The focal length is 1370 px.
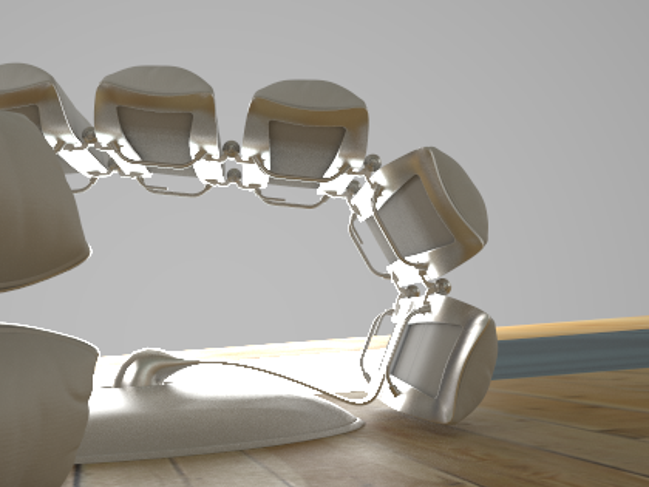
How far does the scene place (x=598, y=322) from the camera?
688 cm

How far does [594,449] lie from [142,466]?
43 centimetres

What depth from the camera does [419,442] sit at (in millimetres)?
1379

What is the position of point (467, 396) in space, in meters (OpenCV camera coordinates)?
(0.15, 0.16, 1.42)

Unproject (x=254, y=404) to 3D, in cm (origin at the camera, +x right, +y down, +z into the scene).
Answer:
(-8, 18, 153)

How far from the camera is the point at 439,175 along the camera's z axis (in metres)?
1.42

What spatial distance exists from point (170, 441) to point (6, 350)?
1.73 ft

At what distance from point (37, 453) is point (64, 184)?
19 centimetres

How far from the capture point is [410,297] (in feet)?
5.98

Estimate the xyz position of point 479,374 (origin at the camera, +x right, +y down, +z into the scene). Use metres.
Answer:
(0.16, 0.14, 1.42)

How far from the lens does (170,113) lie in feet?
4.69

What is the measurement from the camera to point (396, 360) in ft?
5.52

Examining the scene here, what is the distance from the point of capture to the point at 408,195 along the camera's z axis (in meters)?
1.47

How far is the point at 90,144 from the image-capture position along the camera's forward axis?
1.54m

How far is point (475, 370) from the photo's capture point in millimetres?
1421
